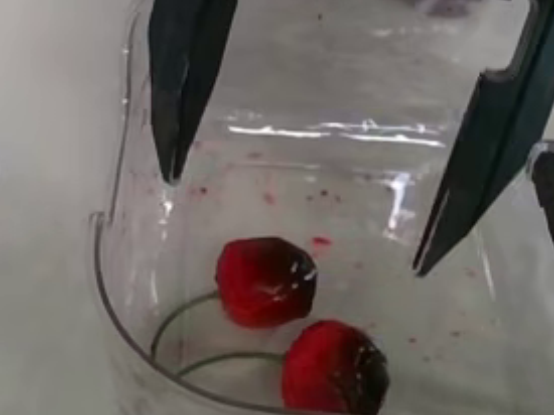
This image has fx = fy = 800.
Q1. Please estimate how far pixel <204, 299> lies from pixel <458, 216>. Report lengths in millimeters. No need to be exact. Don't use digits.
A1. Ninety-one millimetres.

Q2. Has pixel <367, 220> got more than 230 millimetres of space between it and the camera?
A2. Yes.

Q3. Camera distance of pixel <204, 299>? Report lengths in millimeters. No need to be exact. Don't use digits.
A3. Two hundred fifty-nine millimetres.

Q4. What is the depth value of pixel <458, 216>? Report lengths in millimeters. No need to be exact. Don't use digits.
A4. Two hundred four millimetres.

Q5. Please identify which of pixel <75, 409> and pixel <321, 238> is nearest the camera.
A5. Pixel <75, 409>.

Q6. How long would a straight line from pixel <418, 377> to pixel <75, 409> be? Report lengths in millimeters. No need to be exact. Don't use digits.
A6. One hundred three millimetres.

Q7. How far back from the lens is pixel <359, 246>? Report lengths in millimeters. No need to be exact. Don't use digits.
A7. Two hundred eighty-one millimetres.

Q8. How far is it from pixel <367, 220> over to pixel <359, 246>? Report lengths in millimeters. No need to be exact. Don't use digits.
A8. Twelve millimetres.

